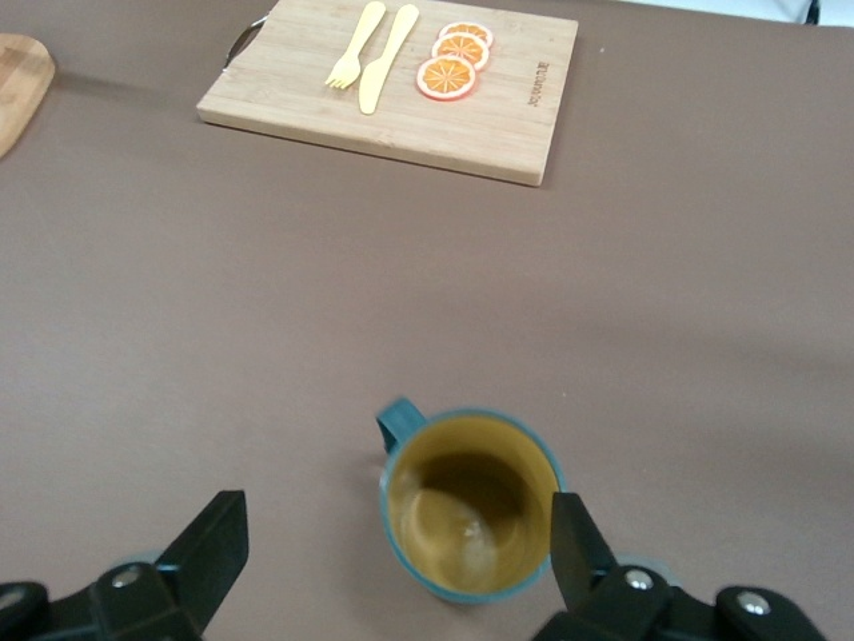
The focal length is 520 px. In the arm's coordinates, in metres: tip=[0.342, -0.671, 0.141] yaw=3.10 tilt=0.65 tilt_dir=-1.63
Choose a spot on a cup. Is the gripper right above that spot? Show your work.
Cup: at (487, 520)
Where the gripper would land: (407, 558)
Error right in the picture ≈ 0.042 m
Error up in the picture ≈ 0.026 m
Picture right, in the arm's axes = (cos(yaw), sin(yaw)) = (cos(3.10), sin(3.10)) = (-0.999, 0.042)
Picture up, in the arm's axes = (-sin(yaw), cos(yaw)) = (-0.042, -0.999)
Move = error right × picture right + error up × picture up = 0.042 × (-0.999, 0.042) + 0.026 × (-0.042, -0.999) = (-0.043, -0.024) m
Target = tip + move = (0.342, -0.671) + (-0.043, -0.024) = (0.299, -0.695) m
Distance to move = √((-0.043)² + (-0.024)²) = 0.049 m
Lined up (within 0.02 m)? 0.049 ≥ 0.02, so no
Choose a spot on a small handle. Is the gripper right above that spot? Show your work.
Small handle: at (398, 421)
Where the gripper would land: (407, 558)
Error right in the picture ≈ -0.006 m
Error up in the picture ≈ 0.062 m
Picture right, in the arm's axes = (cos(yaw), sin(yaw)) = (cos(3.10), sin(3.10)) = (-0.999, 0.042)
Picture up, in the arm's axes = (-sin(yaw), cos(yaw)) = (-0.042, -0.999)
Move = error right × picture right + error up × picture up = -0.006 × (-0.999, 0.042) + 0.062 × (-0.042, -0.999) = (0.003, -0.062) m
Target = tip + move = (0.342, -0.671) + (0.003, -0.062) = (0.345, -0.733) m
Distance to move = √(0.003² + (-0.062)²) = 0.062 m
Lined up (within 0.02 m)? 0.062 ≥ 0.02, so no
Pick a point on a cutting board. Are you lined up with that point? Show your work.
Cutting board: at (494, 132)
Where the gripper would land: (407, 558)
Error right in the picture ≈ 0.070 m
Error up in the picture ≈ 0.355 m
Picture right, in the arm's axes = (cos(yaw), sin(yaw)) = (cos(3.10), sin(3.10)) = (-0.999, 0.042)
Picture up, in the arm's axes = (-sin(yaw), cos(yaw)) = (-0.042, -0.999)
Move = error right × picture right + error up × picture up = 0.070 × (-0.999, 0.042) + 0.355 × (-0.042, -0.999) = (-0.085, -0.352) m
Target = tip + move = (0.342, -0.671) + (-0.085, -0.352) = (0.257, -1.023) m
Distance to move = √((-0.085)² + (-0.352)²) = 0.362 m
Lined up (within 0.02 m)? 0.362 ≥ 0.02, so no
